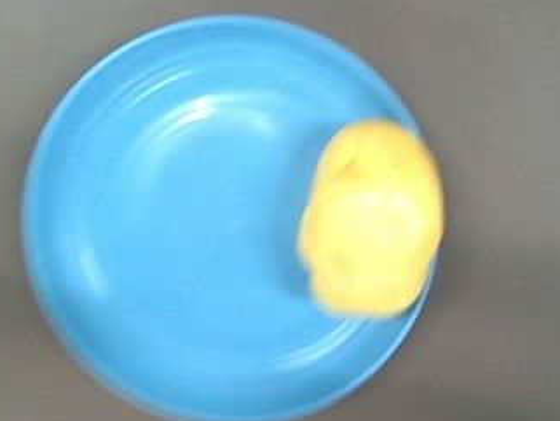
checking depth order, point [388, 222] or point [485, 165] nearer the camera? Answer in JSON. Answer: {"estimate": "point [388, 222]"}
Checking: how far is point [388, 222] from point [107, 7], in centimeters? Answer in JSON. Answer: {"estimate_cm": 17.3}
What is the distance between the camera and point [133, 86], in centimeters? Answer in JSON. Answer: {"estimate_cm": 32.9}
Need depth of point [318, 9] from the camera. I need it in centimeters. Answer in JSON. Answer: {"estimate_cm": 33.4}
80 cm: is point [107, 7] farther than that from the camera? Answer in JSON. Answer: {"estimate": false}
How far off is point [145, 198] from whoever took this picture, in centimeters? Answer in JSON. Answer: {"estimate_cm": 34.4}
